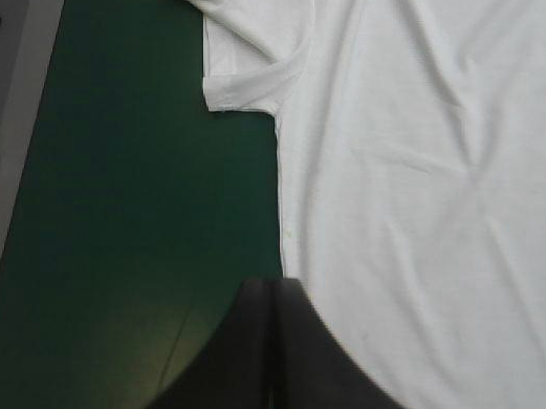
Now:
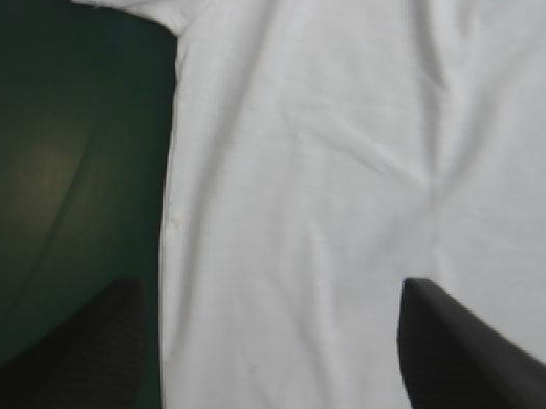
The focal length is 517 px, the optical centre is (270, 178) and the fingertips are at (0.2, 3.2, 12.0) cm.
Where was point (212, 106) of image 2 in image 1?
[302, 152]
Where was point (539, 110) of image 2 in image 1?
[535, 107]
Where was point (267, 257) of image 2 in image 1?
[359, 247]
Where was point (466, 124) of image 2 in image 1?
[483, 126]
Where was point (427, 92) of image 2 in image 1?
[449, 113]
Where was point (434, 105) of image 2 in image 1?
[456, 119]
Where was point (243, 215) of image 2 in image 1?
[336, 220]
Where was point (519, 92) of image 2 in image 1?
[516, 98]
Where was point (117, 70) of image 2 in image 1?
[239, 145]
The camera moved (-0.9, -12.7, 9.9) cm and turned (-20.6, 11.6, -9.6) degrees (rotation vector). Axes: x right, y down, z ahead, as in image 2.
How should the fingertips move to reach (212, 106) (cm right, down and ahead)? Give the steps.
In image 1: (302, 152)
Lens distortion: small
Without the rotation = (302, 152) rotated by (20.6, -11.6, 9.6) degrees = (215, -50)
Parallax in y = -50 - 106 = -156 px
Pixels from centre = -50 - 178 = -228 px
Depth = (focal length * move down - pixels from centre * move ahead) / parallax = (517 * (-12.7) - (-228) * 9.9) / (-156) = (-6565.9 - (-2257.2)) / (-156) = -4308.7 / (-156) = 27.6 cm
Right of the camera = (x - centre x) * depth / focal length = (212 - 270) * 27.6 / 517 = -3.1 cm
Down from the camera = (y - centre y) * depth / focal length = (106 - 178) * 27.6 / 517 = -3.8 cm
From the fingertips = (right, down, depth) - fingertips = (-3.1, -3.8, 27.6) - (0.2, 3.2, 12.0) = (-3.3, -7.0, 15.6) cm
If I closed now, would that point be between the fingertips? no
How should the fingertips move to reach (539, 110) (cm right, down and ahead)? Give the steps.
In image 1: (535, 107)
Lens distortion: small
Without the rotation = (535, 107) rotated by (20.6, -11.6, 9.6) degrees = (457, -46)
Parallax in y = -46 - 110 = -156 px
Pixels from centre = -46 - 178 = -224 px
Depth = (focal length * move down - pixels from centre * move ahead) / parallax = (517 * (-12.7) - (-224) * 9.9) / (-156) = (-6565.9 - (-2217.6)) / (-156) = -4348.3 / (-156) = 27.9 cm
Right of the camera ≈ 14.3 cm
Down from the camera ≈ -3.6 cm
From the fingertips = (right, down, depth) - fingertips = (14.3, -3.6, 27.9) - (0.2, 3.2, 12.0) = (14.1, -6.8, 15.9) cm
If I closed now, would that point be between the fingertips? no
